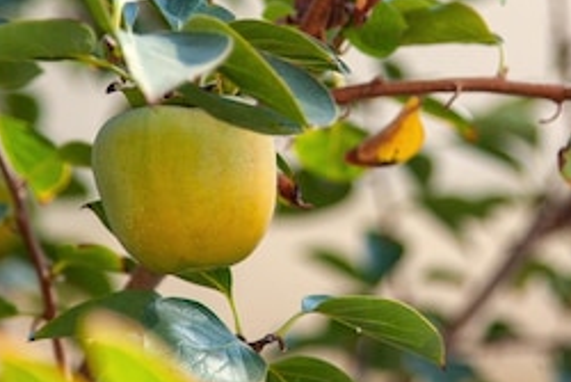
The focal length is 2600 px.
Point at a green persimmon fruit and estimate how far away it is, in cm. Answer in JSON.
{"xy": [183, 186], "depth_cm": 94.4}
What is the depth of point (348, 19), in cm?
105.9
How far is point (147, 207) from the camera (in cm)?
94.7
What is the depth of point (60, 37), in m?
0.855
